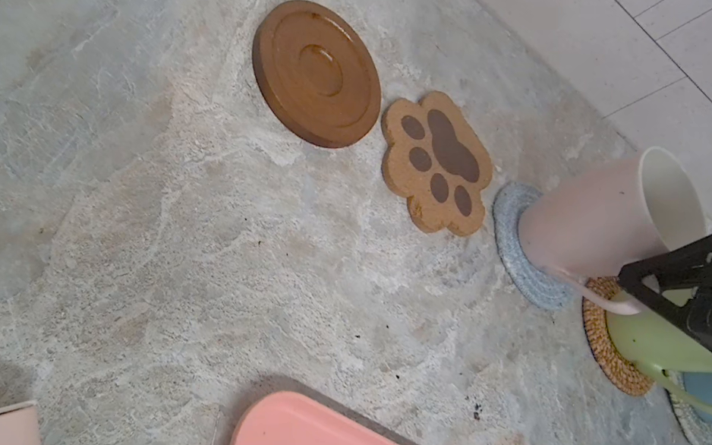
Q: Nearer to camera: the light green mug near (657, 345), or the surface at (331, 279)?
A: That would be the surface at (331, 279).
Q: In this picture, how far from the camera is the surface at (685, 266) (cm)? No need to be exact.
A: 40 centimeters or so.
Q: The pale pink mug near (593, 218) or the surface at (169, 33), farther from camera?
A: The pale pink mug near (593, 218).
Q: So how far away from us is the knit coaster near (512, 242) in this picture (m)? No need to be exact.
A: 0.48 meters or so.
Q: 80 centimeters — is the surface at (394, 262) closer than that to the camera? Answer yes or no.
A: Yes
